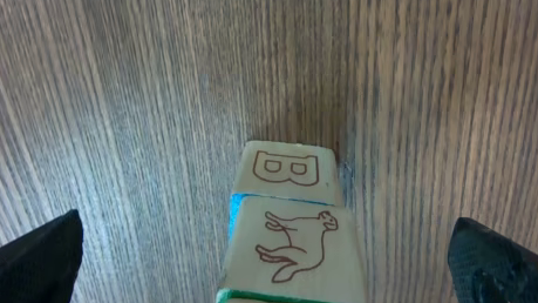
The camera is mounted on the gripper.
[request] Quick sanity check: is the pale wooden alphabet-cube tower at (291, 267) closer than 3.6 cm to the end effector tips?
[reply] yes
